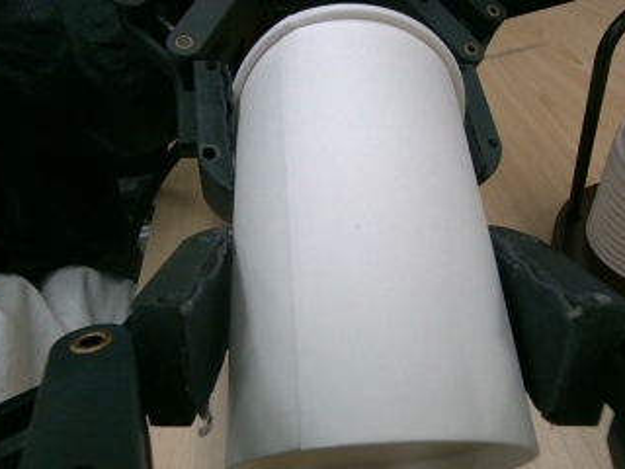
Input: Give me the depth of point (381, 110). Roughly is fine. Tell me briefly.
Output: The image puts point (381, 110) at a depth of 8 centimetres.
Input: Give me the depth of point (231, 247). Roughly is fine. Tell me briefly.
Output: The image puts point (231, 247) at a depth of 9 centimetres.
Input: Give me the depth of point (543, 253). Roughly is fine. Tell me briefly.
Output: The image puts point (543, 253) at a depth of 8 centimetres.
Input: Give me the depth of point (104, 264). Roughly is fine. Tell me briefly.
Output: The image puts point (104, 264) at a depth of 36 centimetres.
